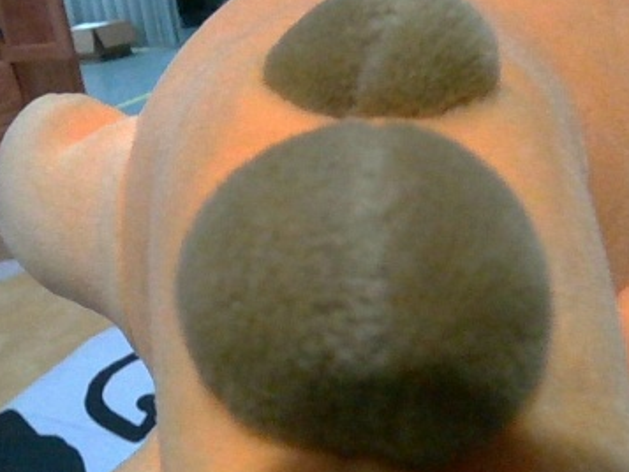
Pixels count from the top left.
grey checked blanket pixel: not found
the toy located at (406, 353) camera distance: 5 cm
